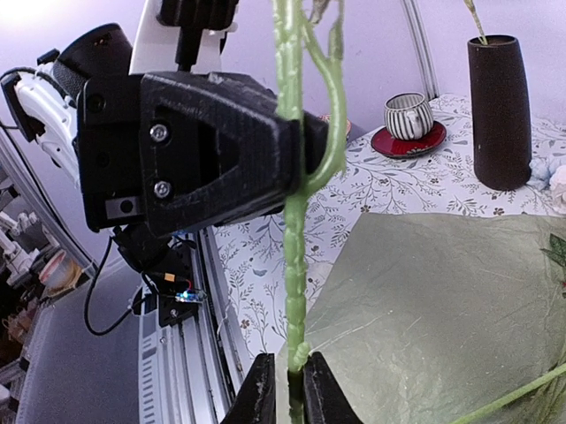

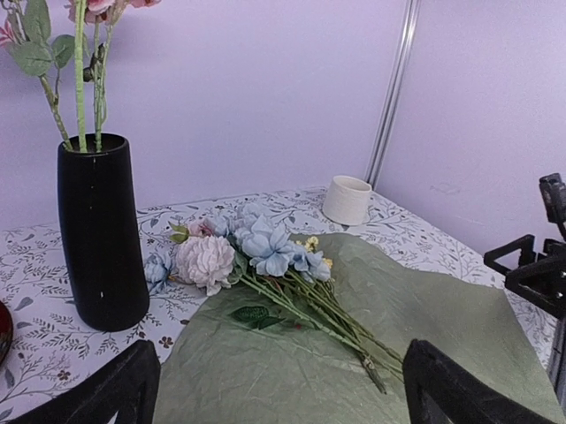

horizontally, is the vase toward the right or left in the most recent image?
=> left
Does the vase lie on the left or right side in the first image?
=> right
